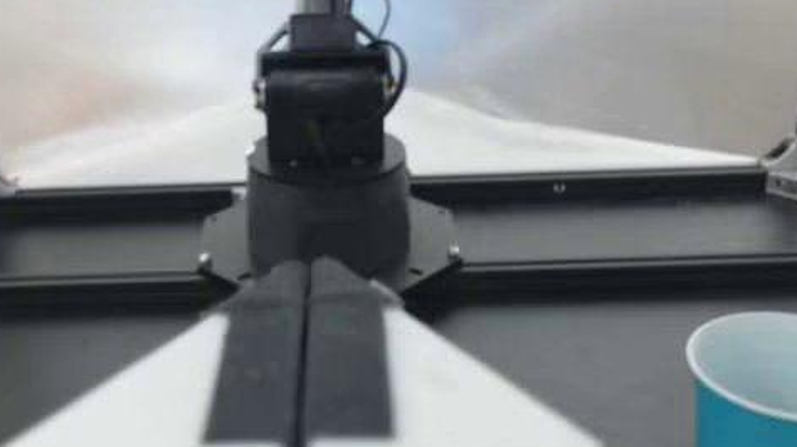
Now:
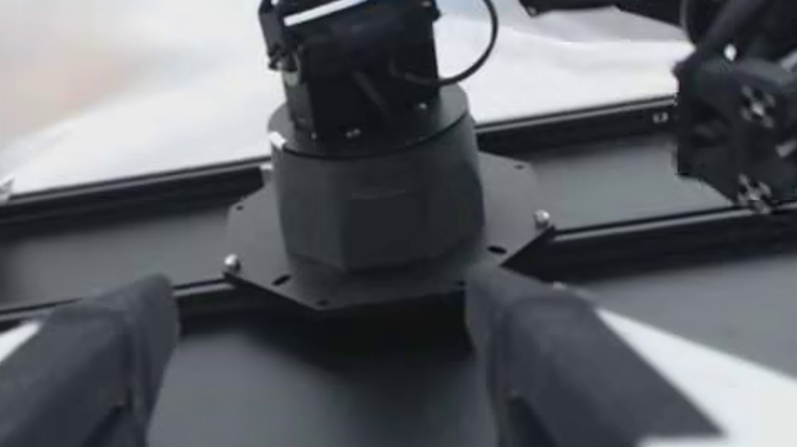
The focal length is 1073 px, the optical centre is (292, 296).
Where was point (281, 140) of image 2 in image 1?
[256, 165]
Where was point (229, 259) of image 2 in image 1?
[203, 257]
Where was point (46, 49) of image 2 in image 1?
[62, 71]
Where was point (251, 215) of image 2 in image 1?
[223, 225]
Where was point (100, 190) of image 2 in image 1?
[94, 193]
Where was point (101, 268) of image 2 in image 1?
[92, 255]
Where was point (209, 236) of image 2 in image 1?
[184, 239]
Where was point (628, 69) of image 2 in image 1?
[542, 147]
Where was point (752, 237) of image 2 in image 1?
[615, 285]
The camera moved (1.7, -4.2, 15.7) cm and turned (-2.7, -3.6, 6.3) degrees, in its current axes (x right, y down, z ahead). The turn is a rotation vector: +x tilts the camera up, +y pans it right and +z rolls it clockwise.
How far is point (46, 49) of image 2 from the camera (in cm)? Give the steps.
Match in image 1: (62, 71)
Lens distortion: small
With the camera's turn undone = (62, 71) rotated by (2.7, 3.6, -6.3) degrees = (104, 44)
Shift in x = 104 − 46 = 58 px
Pixels from centre = 104 − 292 = -188 px
Depth = (focal length × move right − pixels from centre × move ahead) / shift = (1073 × 1.7 − (-188) × 15.7) / 58 = (1824.1 − (-2951.6)) / 58 = 4775.7 / 58 = 82.3 cm
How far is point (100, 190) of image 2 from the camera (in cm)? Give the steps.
Match in image 1: (94, 193)
Lens distortion: small
With the camera's turn undone = (94, 193) rotated by (2.7, 3.6, -6.3) degrees = (149, 162)
Shift in x = 149 − 100 = 49 px
Pixels from centre = 149 − 292 = -143 px
Depth = (focal length × move right − pixels from centre × move ahead) / shift = (1073 × 1.7 − (-143) × 15.7) / 49 = (1824.1 − (-2245.1)) / 49 = 4069.2 / 49 = 83.0 cm
